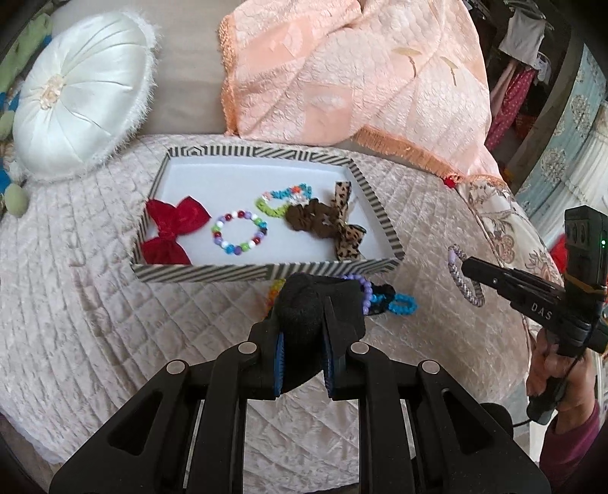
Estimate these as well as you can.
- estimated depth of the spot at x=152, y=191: 10 inches
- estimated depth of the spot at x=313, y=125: 18 inches
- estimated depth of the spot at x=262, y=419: 7 inches
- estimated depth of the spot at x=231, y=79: 13 inches
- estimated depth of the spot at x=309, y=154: 15 inches
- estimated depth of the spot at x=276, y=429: 7 inches
